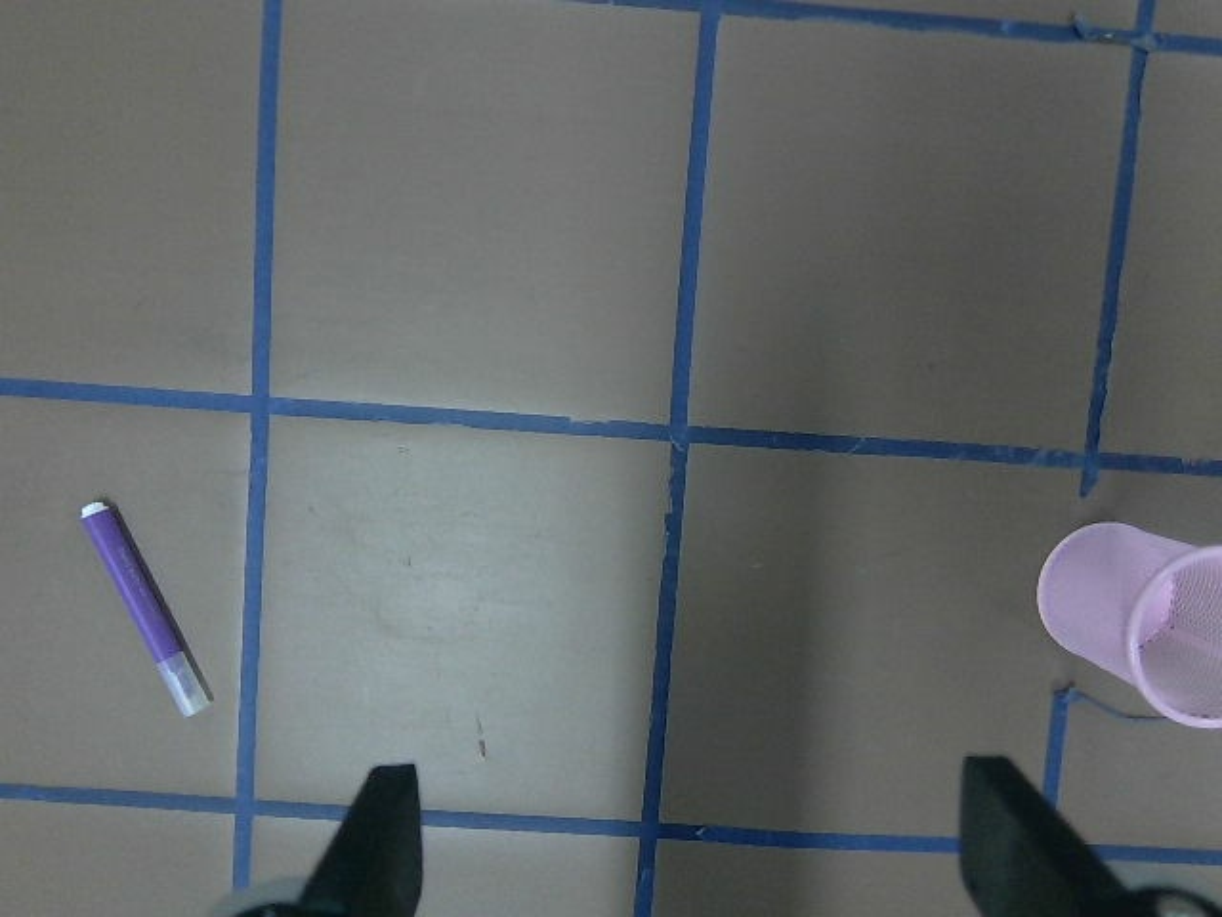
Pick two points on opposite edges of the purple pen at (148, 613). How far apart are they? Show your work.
Physical size ≈ 13.4 cm
Endpoints: (92, 503), (199, 710)
Size in the image = √((199 − 92)² + (710 − 503)²) = 233 px
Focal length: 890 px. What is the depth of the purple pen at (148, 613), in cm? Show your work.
Distance = focal length × physical size ÷ size in the image = 890 × 13.4 ÷ 233 = 51.2 cm
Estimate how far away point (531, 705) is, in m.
0.524
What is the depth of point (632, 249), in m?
0.501
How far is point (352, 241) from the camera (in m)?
0.498
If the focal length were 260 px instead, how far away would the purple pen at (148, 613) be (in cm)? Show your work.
Distance = focal length × physical size ÷ size in the image = 260 × 13.4 ÷ 233 = 15.0 cm
